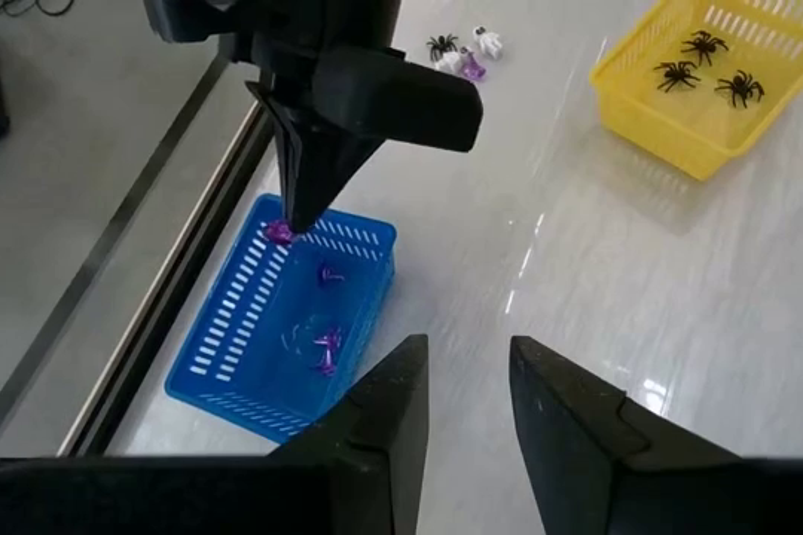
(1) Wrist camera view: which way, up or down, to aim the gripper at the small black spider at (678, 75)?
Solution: up
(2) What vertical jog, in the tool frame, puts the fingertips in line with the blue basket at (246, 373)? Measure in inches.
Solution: down 5.5
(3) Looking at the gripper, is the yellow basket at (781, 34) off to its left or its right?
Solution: right
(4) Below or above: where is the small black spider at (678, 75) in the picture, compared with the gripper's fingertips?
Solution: above
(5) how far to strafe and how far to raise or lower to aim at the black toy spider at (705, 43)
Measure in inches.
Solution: right 8.4, up 3.8
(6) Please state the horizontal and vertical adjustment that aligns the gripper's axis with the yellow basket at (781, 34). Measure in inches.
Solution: right 10.1, up 4.0
